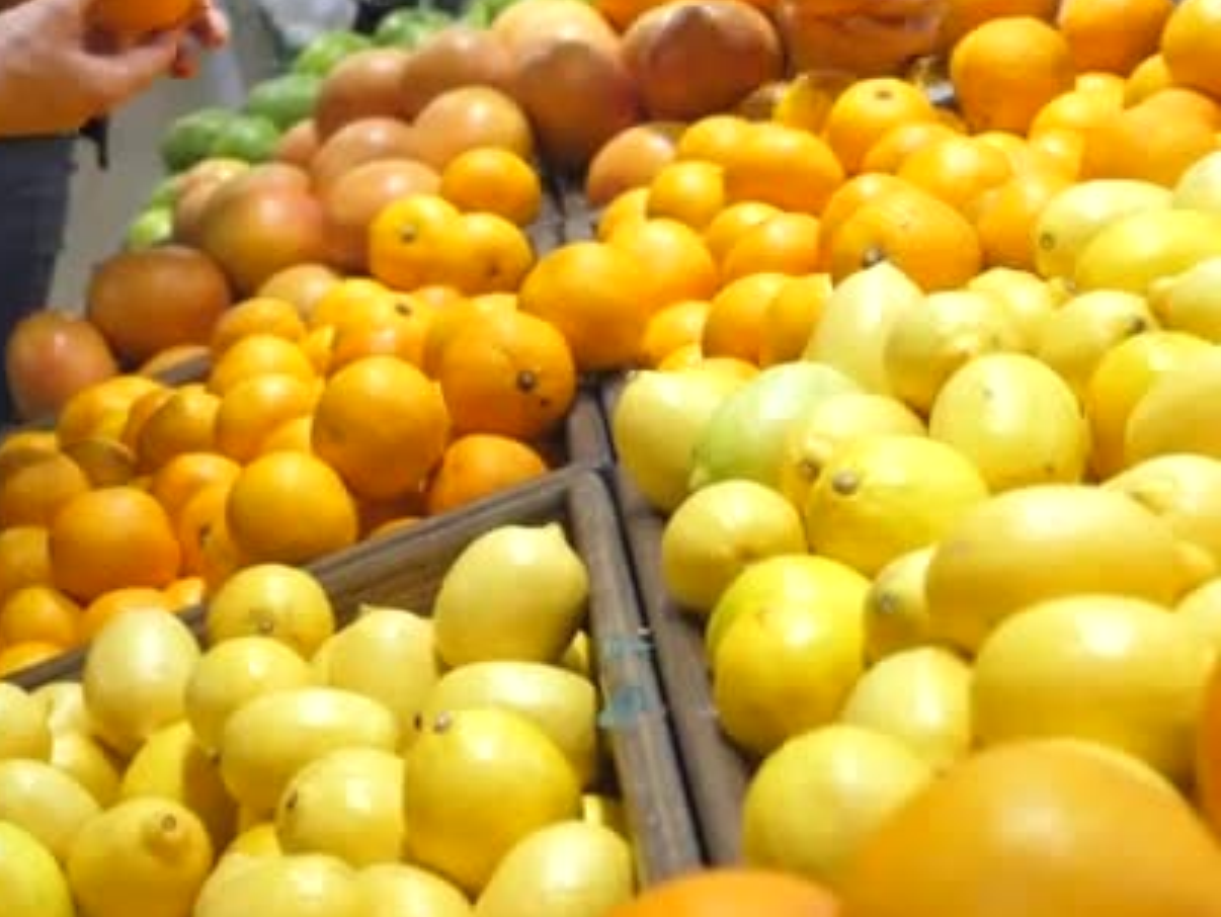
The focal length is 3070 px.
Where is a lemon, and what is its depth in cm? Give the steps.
Pixel: (1049, 557)
Edge pixels: (927, 581), (1173, 532)
Span in the image = sqrt((1173 - 927)^2 + (581 - 532)^2) = 251 px
Physical span ≈ 9.4 cm
Distance from the camera = focal length * physical span / span in the image = 3070 * 9.4 / 251 = 115.0 cm
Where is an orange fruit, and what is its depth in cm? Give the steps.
Pixel: (909, 241)
Edge pixels: (836, 235), (982, 250)
Span in the image = sqrt((982 - 836)^2 + (250 - 235)^2) = 147 px
Physical span ≈ 7.4 cm
Distance from the camera = focal length * physical span / span in the image = 3070 * 7.4 / 147 = 154.5 cm
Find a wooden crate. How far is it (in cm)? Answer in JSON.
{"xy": [608, 630], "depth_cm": 134.5}
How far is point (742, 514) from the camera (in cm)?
132.4
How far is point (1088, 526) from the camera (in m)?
1.147
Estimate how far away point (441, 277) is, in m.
1.842
